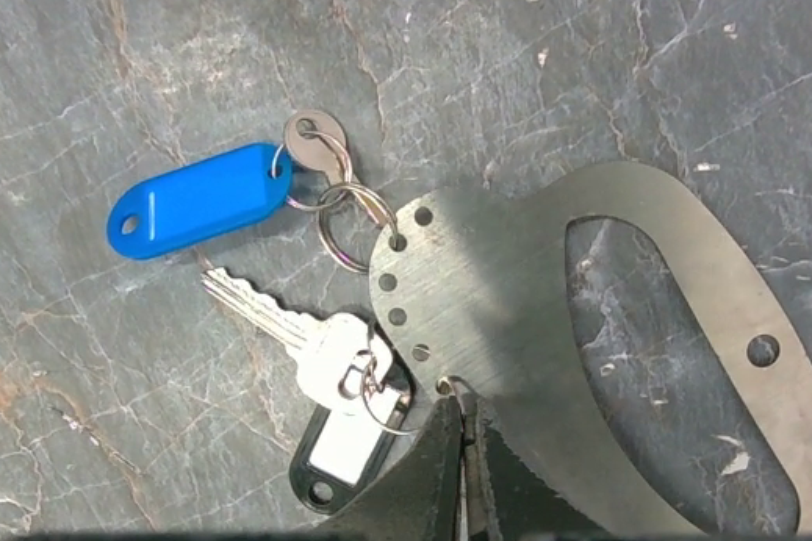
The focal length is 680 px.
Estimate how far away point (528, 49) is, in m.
0.155
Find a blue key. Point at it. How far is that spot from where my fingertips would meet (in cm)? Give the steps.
Where the fingertips would meet: pixel (463, 411), depth ≈ 15.0 cm
Blue key: pixel (218, 193), depth ≈ 15.8 cm
Ahead = object depth - fingertip depth = 15.8 - 15.0 = 0.8 cm
Right of the fingertips ≈ -5.8 cm
Down from the fingertips ≈ -5.0 cm
Total distance = √(ahead² + right² + down²) = √(0.8² + (-5.8)² + (-5.0)²) = 7.7 cm
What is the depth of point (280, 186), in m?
0.160
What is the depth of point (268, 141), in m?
0.164
